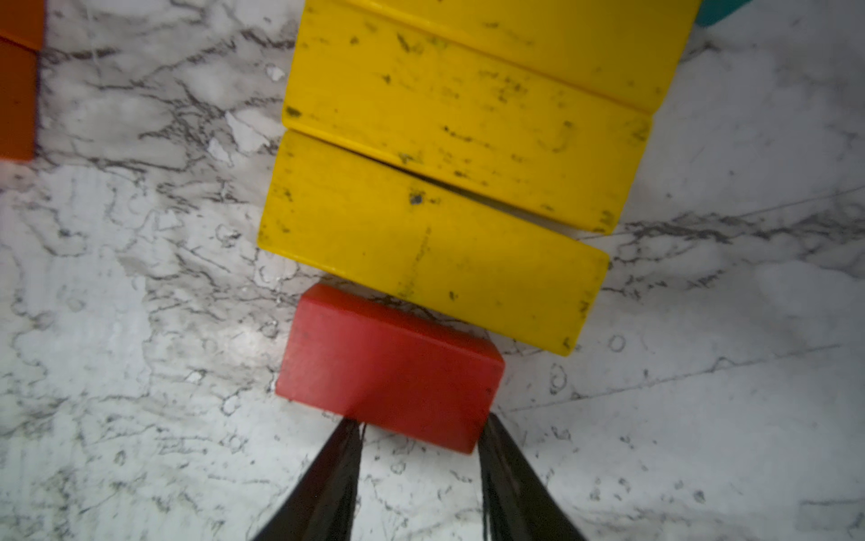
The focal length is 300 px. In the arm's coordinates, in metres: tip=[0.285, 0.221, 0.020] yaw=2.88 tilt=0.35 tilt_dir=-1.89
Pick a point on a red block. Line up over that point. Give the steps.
Red block: at (389, 370)
Where the gripper would land: (424, 436)
Offset right in the image ~ -0.011 m
Offset up in the image ~ 0.024 m
Image right, in the arm's axes = (cos(yaw), sin(yaw)) = (cos(2.88), sin(2.88)) = (-0.966, 0.259)
Image up, in the arm's axes = (-sin(yaw), cos(yaw)) = (-0.259, -0.966)
Move = offset right * image right + offset up * image up = -0.011 * (-0.966, 0.259) + 0.024 * (-0.259, -0.966) = (0.004, -0.026) m
Goal = tip + move = (0.285, 0.221) + (0.004, -0.026) = (0.289, 0.195) m
Distance to move = sqrt(0.004**2 + (-0.026)**2) = 0.026 m
Lined up before the move (within 0.02 m)? 0.026 >= 0.02, so no
